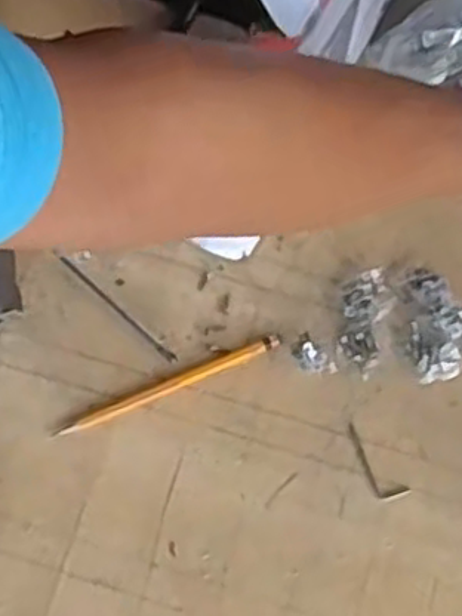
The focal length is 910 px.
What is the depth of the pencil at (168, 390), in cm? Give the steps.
Opposite edges: (55, 433), (277, 339)
Physical size parallel to the image plane ≈ 14.8 cm
Size in the image = √((277 - 55)² + (433 - 339)²) = 241 px
Depth = focal length × physical size / size in the image = 910 × 14.8 / 241 = 55.9 cm
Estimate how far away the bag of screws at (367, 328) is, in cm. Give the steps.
Opposite edges: (367, 269), (362, 376)
Physical size parallel to the image plane ≈ 6.7 cm
Size in the image = √((367 - 362)² + (376 - 269)²) = 107 px
Depth = focal length × physical size / size in the image = 910 × 6.7 / 107 = 57.0 cm
